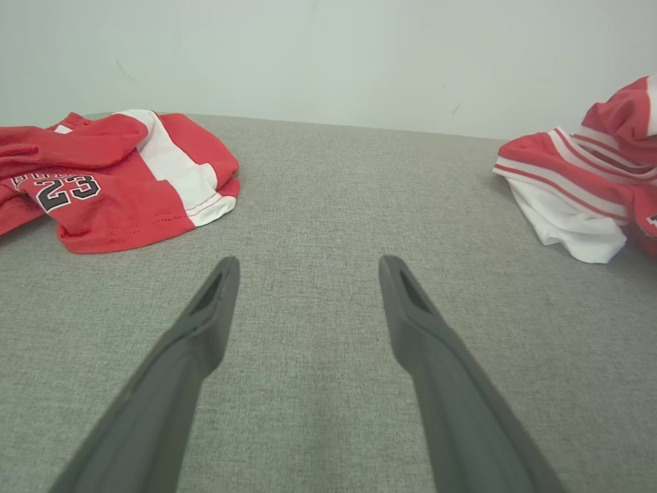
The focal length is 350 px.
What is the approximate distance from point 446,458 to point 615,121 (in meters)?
0.30

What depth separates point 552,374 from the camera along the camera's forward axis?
0.20m

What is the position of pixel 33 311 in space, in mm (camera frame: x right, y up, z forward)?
(-171, -37, 186)

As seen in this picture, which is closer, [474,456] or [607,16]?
[474,456]

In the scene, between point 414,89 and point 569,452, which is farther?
point 414,89

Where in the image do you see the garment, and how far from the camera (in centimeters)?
(649, 170), 25.6 centimeters

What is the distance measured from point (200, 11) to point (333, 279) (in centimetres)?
54.9

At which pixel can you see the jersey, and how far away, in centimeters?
(47, 177), 23.1 centimeters

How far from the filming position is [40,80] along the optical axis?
0.58 meters

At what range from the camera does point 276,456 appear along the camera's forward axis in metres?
0.15

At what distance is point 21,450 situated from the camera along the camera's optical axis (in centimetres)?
14.0

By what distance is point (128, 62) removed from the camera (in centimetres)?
57.6

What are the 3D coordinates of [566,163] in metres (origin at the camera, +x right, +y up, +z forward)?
(0.189, 0.066, 0.287)

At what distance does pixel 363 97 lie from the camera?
0.64 metres

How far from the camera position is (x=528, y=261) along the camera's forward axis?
0.853ft

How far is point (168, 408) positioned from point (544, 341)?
218 mm

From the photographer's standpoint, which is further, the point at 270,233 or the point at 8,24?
the point at 8,24

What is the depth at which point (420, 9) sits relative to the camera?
0.56m

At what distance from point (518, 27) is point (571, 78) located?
14.1 cm
